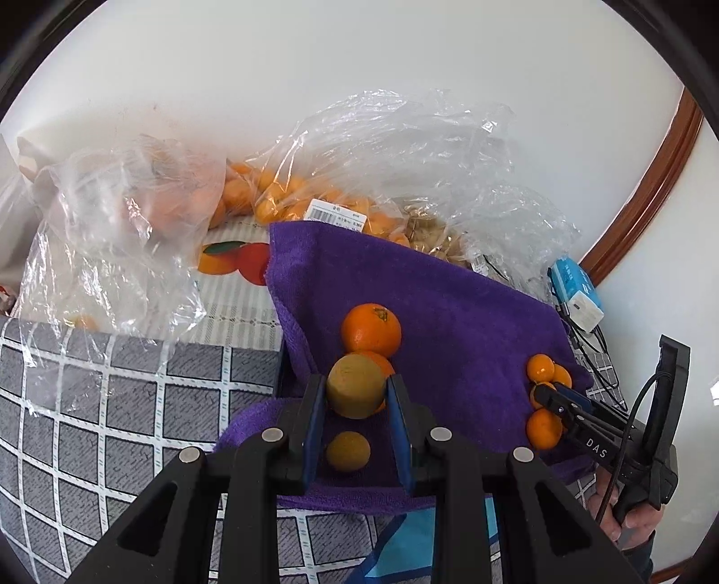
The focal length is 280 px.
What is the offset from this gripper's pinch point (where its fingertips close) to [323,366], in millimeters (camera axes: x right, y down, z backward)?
(-21, 1, -50)

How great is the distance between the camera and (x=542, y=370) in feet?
0.758

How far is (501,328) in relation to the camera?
27.9cm

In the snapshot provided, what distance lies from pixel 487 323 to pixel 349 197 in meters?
0.196

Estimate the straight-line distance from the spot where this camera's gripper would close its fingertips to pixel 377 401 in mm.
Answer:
20

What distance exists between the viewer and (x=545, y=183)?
343 millimetres

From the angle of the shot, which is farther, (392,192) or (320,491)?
(392,192)

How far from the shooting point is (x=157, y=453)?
0.368ft

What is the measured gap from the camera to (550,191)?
1.160 feet

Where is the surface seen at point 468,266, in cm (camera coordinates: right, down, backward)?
(12.4, -5.0, -28.4)

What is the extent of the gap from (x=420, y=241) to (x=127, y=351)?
290mm

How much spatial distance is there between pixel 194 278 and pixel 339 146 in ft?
0.656

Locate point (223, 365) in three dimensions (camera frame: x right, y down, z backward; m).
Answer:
(-0.082, 0.033, -0.158)

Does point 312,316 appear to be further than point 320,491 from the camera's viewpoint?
Yes

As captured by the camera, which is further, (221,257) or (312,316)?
(221,257)

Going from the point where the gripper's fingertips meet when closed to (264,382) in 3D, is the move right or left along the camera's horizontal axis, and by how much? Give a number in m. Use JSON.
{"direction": "left", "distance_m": 0.056}

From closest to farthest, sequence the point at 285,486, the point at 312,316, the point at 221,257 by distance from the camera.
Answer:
the point at 285,486 → the point at 312,316 → the point at 221,257

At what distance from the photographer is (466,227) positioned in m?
0.299

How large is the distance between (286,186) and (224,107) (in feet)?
0.448

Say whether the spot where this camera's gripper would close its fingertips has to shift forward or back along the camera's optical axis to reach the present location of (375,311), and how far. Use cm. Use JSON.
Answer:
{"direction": "forward", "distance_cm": 5.4}

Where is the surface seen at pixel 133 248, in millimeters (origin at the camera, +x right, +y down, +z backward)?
(-156, -45, -145)

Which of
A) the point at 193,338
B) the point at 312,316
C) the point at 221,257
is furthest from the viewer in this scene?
the point at 221,257

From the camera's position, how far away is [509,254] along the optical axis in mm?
350

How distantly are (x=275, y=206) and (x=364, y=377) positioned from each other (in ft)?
0.653

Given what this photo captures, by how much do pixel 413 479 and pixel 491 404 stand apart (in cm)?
18.1

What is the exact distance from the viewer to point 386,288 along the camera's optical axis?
0.246 meters

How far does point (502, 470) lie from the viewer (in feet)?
0.204
